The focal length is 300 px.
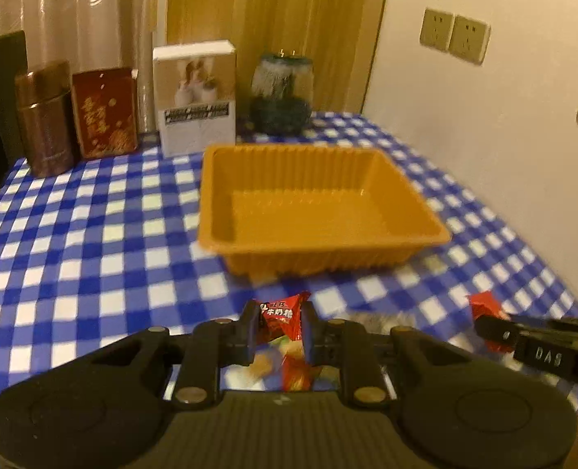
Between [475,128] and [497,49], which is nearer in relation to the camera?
[497,49]

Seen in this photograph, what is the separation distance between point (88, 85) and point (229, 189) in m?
0.30

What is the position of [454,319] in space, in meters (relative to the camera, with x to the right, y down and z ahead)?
(0.191, 0.097, 0.303)

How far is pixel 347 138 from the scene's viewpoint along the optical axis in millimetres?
630

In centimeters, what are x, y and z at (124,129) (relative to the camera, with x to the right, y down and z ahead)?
(-28.3, -18.2, 44.8)

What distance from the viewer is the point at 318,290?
31.9 centimetres

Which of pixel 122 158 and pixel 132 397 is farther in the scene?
pixel 122 158

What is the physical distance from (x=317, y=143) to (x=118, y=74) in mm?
397

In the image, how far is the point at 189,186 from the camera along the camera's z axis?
437mm

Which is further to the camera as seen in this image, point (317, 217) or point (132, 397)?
point (317, 217)

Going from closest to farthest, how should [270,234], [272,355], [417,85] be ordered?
[272,355] → [270,234] → [417,85]

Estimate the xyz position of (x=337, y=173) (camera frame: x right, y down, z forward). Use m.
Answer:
(0.073, -0.093, 0.452)

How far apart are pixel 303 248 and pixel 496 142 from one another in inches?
17.79

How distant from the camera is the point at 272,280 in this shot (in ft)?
1.06

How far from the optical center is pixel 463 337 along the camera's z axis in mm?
284

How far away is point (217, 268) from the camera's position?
328 mm

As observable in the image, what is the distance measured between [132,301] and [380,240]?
0.26 metres

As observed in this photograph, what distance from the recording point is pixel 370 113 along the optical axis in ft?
2.46

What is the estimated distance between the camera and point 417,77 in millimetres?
576

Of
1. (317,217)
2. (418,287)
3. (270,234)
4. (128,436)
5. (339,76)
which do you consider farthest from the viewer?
(339,76)

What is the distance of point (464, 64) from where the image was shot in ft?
1.50

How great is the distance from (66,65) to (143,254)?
369mm

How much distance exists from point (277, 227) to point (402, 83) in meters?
0.51
